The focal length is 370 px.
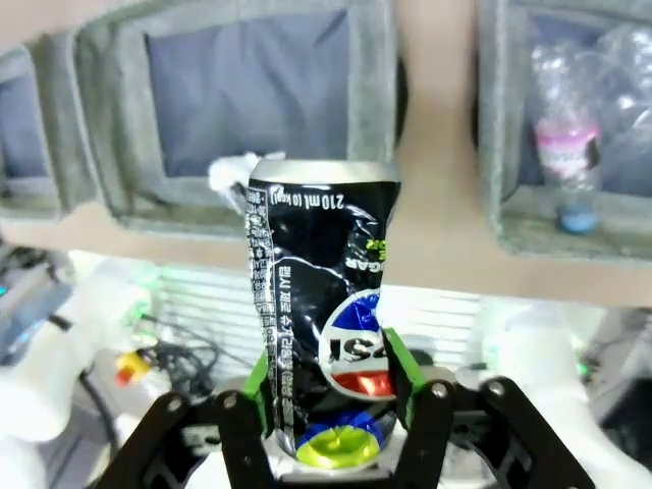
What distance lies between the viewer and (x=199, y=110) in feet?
1.126

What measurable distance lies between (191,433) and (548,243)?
0.961 feet

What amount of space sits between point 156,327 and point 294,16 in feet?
2.116

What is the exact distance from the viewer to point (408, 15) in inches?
10.41

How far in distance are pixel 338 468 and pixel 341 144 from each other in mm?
280

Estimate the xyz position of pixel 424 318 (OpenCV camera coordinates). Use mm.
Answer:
(170, 108, 605)

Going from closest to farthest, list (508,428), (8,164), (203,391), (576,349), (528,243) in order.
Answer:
(508,428) < (528,243) < (8,164) < (576,349) < (203,391)

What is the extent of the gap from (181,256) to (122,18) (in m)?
0.292

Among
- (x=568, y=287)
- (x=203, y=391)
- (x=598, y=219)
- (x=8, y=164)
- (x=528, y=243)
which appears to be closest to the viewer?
(x=528, y=243)

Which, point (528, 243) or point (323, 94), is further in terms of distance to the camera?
point (323, 94)

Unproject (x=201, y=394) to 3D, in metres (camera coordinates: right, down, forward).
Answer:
(-0.295, 0.341, 0.831)

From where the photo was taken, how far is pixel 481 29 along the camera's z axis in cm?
23.5

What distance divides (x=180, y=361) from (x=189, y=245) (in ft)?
1.552

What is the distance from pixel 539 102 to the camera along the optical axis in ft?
0.786

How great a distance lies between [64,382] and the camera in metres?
0.476

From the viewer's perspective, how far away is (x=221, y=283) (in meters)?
0.652

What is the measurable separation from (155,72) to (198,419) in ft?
1.158

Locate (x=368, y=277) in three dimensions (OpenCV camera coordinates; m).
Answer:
(0.013, 0.007, 0.104)

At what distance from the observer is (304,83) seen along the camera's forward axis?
12.22 inches

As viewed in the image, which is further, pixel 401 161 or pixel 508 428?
pixel 401 161

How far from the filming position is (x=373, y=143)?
313mm

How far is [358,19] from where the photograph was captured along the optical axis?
26.6 centimetres

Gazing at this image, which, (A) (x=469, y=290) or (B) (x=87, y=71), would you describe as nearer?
(B) (x=87, y=71)
